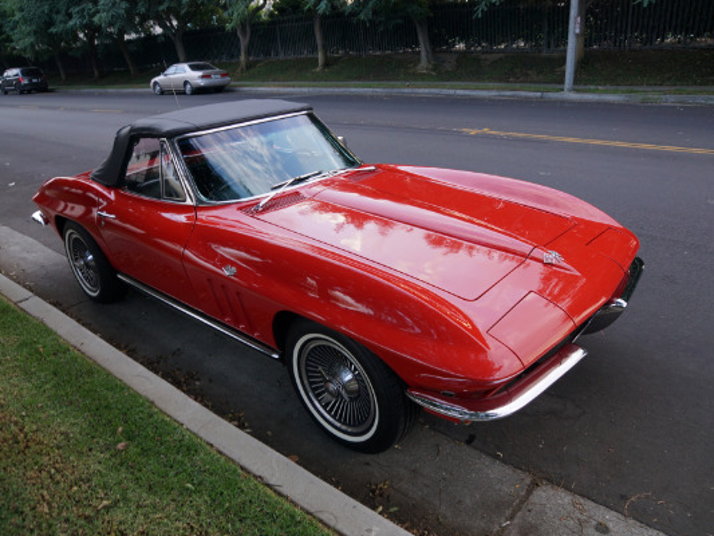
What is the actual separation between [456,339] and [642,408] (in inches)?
59.6

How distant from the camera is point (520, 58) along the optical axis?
21039 millimetres

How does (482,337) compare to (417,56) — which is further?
(417,56)

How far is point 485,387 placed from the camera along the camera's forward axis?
7.89 feet

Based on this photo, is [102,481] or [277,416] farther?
[277,416]

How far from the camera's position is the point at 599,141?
9692mm

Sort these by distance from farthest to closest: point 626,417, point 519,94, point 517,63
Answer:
point 517,63, point 519,94, point 626,417

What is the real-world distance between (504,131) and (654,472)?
921 cm

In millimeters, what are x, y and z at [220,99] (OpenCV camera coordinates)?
(-5327, -6560, 22378)

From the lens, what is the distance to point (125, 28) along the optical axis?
32.1 meters

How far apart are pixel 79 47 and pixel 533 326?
4449cm

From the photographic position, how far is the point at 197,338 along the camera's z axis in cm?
451

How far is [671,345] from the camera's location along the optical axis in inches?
149

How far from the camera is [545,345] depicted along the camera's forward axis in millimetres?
2554

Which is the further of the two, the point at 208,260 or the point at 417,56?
the point at 417,56

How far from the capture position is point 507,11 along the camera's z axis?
21.7m

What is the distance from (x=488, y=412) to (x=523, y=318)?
17.8 inches

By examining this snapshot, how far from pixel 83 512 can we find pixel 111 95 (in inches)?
1223

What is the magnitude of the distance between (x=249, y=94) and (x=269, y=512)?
934 inches

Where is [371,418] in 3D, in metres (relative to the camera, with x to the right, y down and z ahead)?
(0.08, 0.78, 2.97)

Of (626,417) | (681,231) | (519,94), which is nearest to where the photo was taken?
(626,417)

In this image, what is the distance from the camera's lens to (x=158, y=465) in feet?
9.62

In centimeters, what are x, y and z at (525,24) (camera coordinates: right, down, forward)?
(635, -914, 2133)
